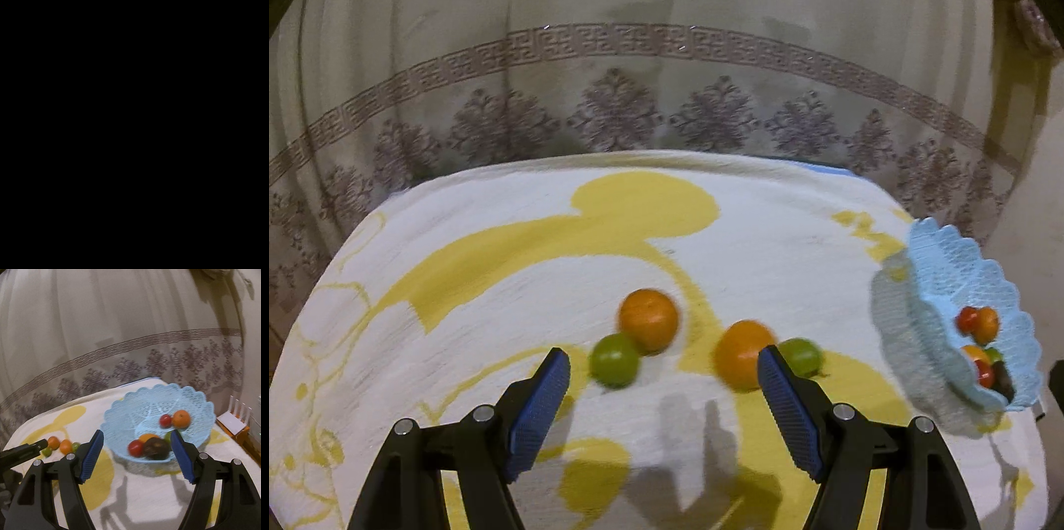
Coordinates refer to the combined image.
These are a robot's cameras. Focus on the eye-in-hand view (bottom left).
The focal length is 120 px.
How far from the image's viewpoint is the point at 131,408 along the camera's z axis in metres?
0.301

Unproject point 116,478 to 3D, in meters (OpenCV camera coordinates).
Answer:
(-0.025, 0.133, 0.178)

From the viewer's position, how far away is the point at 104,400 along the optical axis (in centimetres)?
45.4

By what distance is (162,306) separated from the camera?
1.263 feet

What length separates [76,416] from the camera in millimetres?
408

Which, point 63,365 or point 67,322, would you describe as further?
point 63,365

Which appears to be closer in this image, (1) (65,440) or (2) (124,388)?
(1) (65,440)

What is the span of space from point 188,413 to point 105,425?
6.41 inches

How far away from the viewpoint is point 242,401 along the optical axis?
2.099 feet

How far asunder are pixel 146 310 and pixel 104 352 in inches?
11.03

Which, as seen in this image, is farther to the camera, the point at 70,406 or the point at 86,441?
the point at 70,406

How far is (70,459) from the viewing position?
7.0 centimetres

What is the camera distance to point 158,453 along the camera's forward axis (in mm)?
153

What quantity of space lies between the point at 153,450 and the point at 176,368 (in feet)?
1.396

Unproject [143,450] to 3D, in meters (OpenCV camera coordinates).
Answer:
(0.018, 0.073, 0.167)

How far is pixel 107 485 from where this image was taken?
16.8 centimetres

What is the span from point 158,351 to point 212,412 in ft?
1.494
